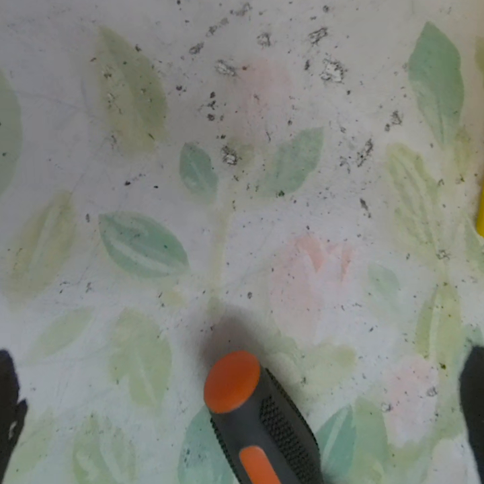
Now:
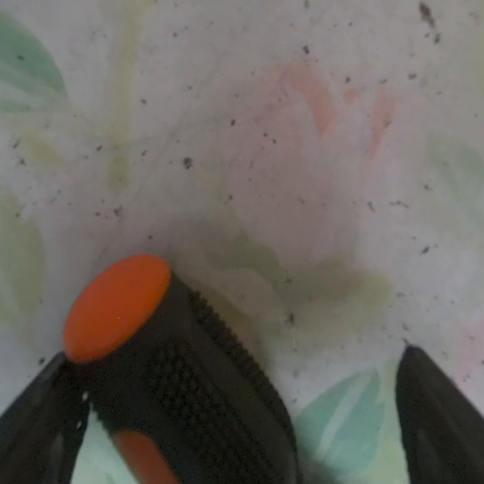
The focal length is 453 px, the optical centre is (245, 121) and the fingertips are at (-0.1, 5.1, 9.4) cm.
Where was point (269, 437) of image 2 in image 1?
[312, 451]
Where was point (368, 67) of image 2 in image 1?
[338, 233]
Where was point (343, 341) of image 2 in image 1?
[332, 390]
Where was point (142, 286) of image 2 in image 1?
[247, 368]
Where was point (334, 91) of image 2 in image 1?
[322, 247]
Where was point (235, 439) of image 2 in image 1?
[300, 452]
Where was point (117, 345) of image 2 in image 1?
[244, 399]
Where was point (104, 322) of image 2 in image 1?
[234, 387]
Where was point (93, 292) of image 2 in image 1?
[220, 376]
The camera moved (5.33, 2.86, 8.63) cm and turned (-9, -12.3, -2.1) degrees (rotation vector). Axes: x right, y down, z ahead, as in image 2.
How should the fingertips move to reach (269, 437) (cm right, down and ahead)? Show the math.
In image 1: (312, 451)
Lens distortion: small
With the camera's turn undone = (312, 451) rotated by (9, 12.3, 2.1) degrees = (394, 369)
Shift in x = 394 − 269 = 125 px
Pixels from centre = 394 − 245 = 149 px
Depth = (focal length × move right − pixels from centre × move ahead) / shift = (453 × 5.33 − 149 × 8.63) / 125 = (2414.49 − 1285.87) / 125 = 1128.62 / 125 = 9.0 cm
Right of the camera ≈ 0.5 cm
Down from the camera ≈ 5.8 cm
Offset = (right, down, depth) − fingertips = (0.5, 5.8, 9.0) − (-0.1, 5.1, 9.4) = (0.6, 0.7, -0.4) cm
Between the fingers? yes
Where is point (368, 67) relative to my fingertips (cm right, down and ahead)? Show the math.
In image 1: (338, 233)
Lens distortion: small, but non-square pixels can throw off triangulation
Depth ≈ 10.3 cm
Right of the camera = (x − centre x) × depth / focal length = (368 − 245) × 10.3 / 453 = 2.8 cm
Down from the camera = (y − centre y) × depth / focal length = (67 − 121) × 10.3 / 453 = -1.2 cm
Offset = (right, down, depth) − fingertips = (2.8, -1.2, 10.3) − (-0.1, 5.1, 9.4) = (2.9, -6.3, 0.9) cm
Between the fingers? no
